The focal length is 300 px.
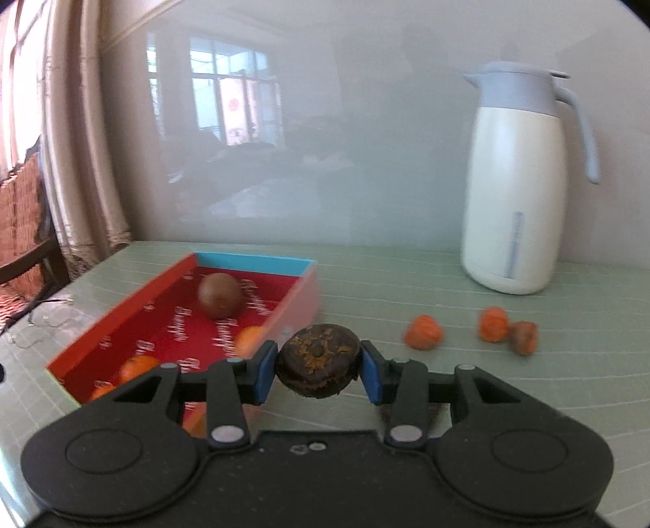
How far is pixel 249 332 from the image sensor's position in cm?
24.1

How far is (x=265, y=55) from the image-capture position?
0.384m

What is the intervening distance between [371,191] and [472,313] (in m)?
0.239

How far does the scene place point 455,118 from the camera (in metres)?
0.343

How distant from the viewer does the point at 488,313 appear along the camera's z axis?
9.56 inches

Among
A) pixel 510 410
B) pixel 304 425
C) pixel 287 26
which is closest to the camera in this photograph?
pixel 510 410

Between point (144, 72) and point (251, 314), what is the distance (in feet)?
1.915

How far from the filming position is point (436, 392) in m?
0.084

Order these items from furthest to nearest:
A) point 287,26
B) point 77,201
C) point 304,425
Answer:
point 77,201 > point 287,26 > point 304,425

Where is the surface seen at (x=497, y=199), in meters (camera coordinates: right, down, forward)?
(0.187, -0.082, 0.272)

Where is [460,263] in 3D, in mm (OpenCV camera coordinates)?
(191, -19, 381)

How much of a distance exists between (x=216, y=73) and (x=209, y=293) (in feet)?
1.305

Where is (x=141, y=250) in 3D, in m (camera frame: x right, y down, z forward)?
(-0.369, -0.055, 0.552)

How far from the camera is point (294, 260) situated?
1.000 ft

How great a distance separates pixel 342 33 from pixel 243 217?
36.1 centimetres

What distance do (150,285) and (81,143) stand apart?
54.4 centimetres

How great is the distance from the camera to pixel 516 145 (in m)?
0.237

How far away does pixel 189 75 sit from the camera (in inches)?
17.19

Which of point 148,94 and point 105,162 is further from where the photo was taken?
point 105,162

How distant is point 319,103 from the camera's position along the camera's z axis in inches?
15.75

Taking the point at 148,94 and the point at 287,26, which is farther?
the point at 148,94

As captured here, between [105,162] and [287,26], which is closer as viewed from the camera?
[287,26]

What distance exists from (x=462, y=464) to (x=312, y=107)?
466 millimetres
